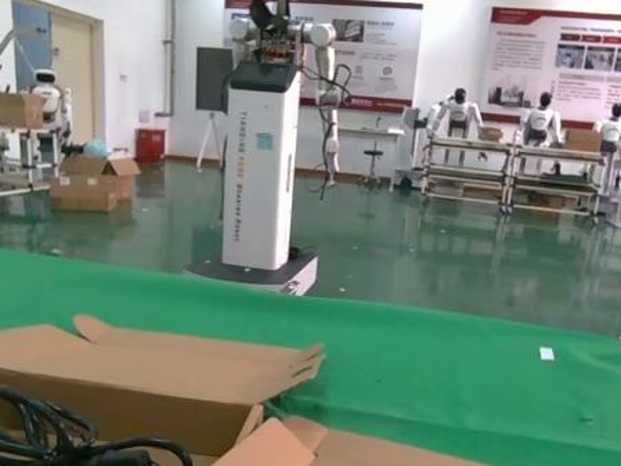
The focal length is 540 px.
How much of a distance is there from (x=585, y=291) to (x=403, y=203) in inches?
102.73

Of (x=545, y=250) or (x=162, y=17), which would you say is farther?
(x=162, y=17)

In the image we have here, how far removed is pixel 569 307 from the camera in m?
3.196

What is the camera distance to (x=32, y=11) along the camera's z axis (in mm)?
5779

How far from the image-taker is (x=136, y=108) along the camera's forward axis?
7.089 m

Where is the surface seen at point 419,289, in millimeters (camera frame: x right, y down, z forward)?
(693, 361, 3387)

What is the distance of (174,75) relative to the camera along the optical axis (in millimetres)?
7373

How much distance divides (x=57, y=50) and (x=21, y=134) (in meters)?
1.325

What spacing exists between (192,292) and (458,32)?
6.326 m

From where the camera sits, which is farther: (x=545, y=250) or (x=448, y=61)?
(x=448, y=61)

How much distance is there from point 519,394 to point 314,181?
19.428 feet

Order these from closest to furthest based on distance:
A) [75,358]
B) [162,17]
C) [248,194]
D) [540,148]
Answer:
[75,358]
[248,194]
[540,148]
[162,17]

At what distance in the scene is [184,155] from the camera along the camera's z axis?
751.4cm

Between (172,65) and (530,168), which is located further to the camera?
(172,65)

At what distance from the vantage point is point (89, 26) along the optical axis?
6.408 m

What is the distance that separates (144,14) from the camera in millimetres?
7012

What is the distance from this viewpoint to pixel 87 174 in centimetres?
506.7

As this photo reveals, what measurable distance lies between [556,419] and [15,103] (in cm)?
537.9

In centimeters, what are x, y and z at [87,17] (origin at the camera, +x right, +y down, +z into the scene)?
(-246.8, -239.2, 630.6)

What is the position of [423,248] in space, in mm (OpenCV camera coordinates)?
(914, 125, 4323)

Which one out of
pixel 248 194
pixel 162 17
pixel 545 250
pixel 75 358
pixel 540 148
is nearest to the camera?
pixel 75 358

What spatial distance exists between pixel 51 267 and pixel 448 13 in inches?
250.84

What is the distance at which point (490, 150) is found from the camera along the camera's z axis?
579.0cm
